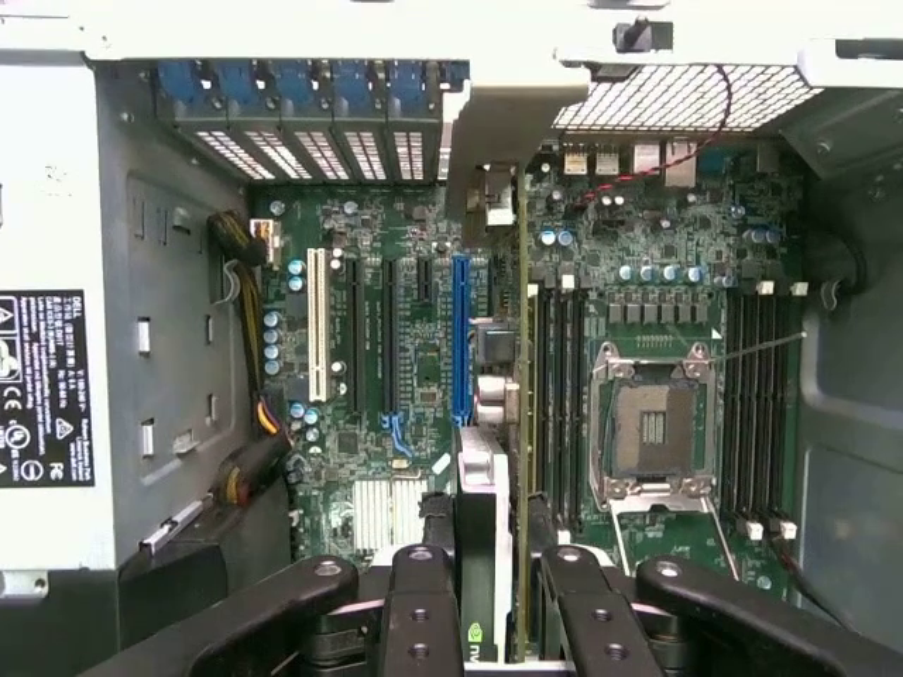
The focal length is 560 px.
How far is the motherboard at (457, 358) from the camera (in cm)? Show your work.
Actual size ≈ 31.6 cm
Edge pixels: (266, 349), (794, 374)
Apparent size = √((794 − 266)² + (374 − 349)²) = 529 px
Distance = focal length × actual size ÷ apparent size = 560 × 31.6 ÷ 529 = 33.5 cm
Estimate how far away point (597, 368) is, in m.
0.331
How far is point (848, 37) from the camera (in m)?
0.192
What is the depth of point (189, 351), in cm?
24.4
